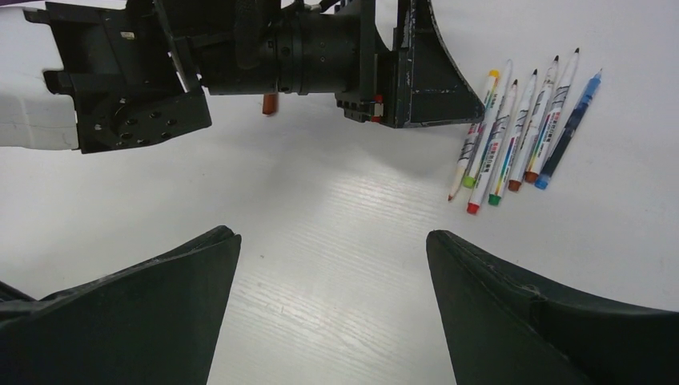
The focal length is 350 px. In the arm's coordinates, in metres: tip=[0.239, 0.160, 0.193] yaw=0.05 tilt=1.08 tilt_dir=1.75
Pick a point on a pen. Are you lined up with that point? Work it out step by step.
Pen: pixel (590, 90)
Where the gripper would land if lowered straight down: (381, 247)
Error right in the picture ≈ 0.190 m
Error up in the picture ≈ 0.137 m
Picture right, in the arm's axes = (cos(yaw), sin(yaw)) = (cos(0.05), sin(0.05)) = (0.999, 0.050)
Picture up, in the arm's axes = (-sin(yaw), cos(yaw)) = (-0.050, 0.999)
Move = error right × picture right + error up × picture up = 0.190 × (0.999, 0.050) + 0.137 × (-0.050, 0.999) = (0.183, 0.146) m
Target = tip + move = (0.239, 0.160) + (0.183, 0.146) = (0.422, 0.306) m
Length of the move = √(0.183² + 0.146²) = 0.234 m
Lined up (within 0.02 m)? 0.234 ≥ 0.02, so no
